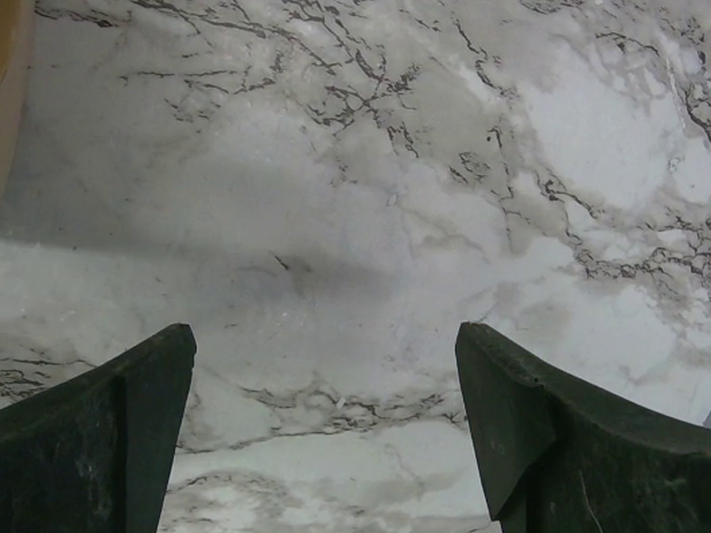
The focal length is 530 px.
nearest pick (pixel [655, 326], pixel [101, 382]): pixel [101, 382]
distance camera to pixel [37, 38]: 13.4 centimeters
pixel [668, 298] depth estimate: 24.5 centimeters
pixel [668, 298] ↔ pixel [45, 190] distance: 25.5 centimeters
